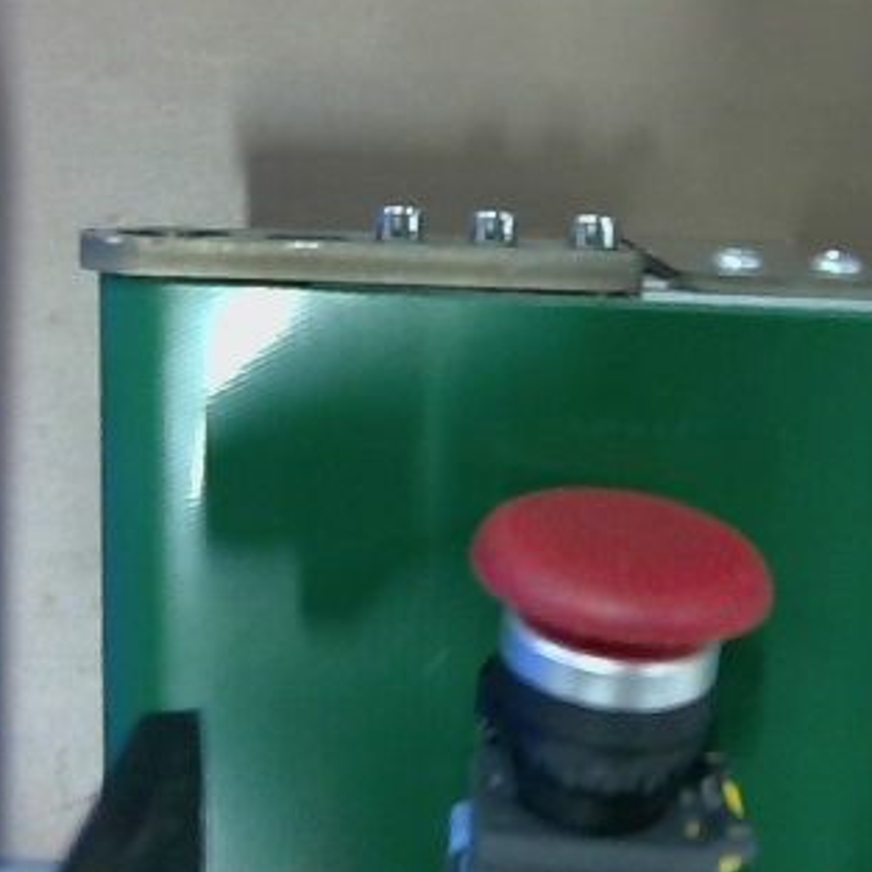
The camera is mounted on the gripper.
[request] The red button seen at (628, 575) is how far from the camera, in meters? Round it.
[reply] Roughly 0.19 m.
